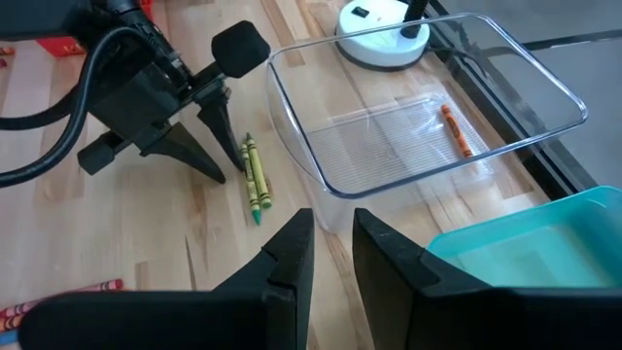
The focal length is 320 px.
Q: Which lies at a shorter distance from the camera: the spot at pixel (234, 29) or the spot at pixel (123, 31)?
A: spot at pixel (123, 31)
Q: How far from the camera would you say the spot at pixel (601, 183) is? (Unit: m) Just the number.
A: 0.310
Q: Now find how far the spot at pixel (246, 70) is from the spot at pixel (461, 52). (Unit: m) Just the number.
A: 0.311
Q: Depth check: which is nearer the camera, the spot at pixel (461, 52) or the spot at pixel (270, 264)?
A: spot at pixel (270, 264)
